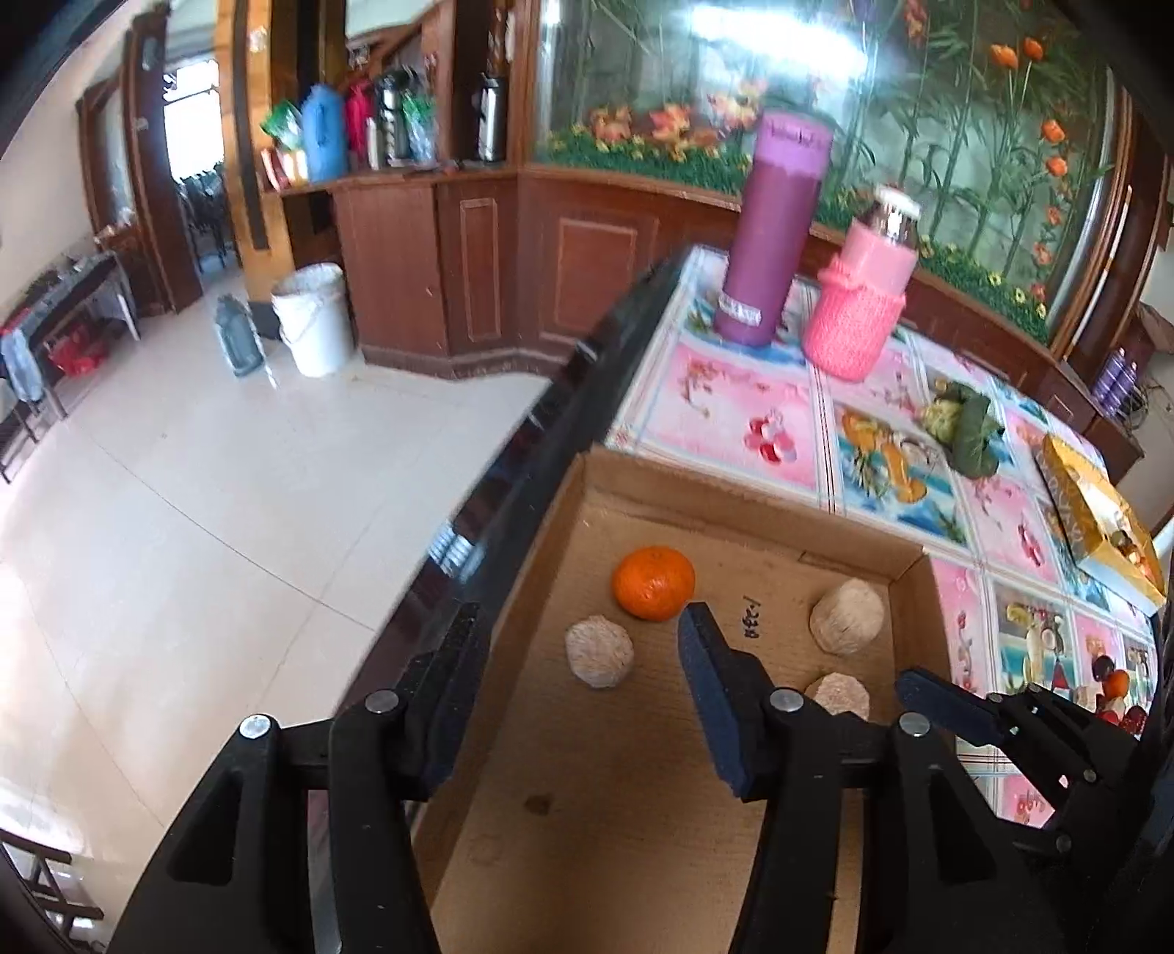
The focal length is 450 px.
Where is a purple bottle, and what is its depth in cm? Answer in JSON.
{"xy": [792, 150], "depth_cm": 24.4}
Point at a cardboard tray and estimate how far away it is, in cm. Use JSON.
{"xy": [585, 823], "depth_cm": 14.1}
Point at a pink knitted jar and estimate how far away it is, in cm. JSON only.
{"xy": [850, 326], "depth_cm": 33.0}
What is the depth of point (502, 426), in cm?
139.3
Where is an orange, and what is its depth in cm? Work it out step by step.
Pixel: (654, 581)
Opposite edges: (630, 612), (677, 551)
Span in the image = √((677 − 630)² + (612 − 551)²) = 77 px
Actual span ≈ 3.4 cm
Depth = focal length × actual span / span in the image = 450 × 3.4 / 77 = 19.9 cm
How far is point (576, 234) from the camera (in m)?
1.162
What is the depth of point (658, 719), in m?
0.172
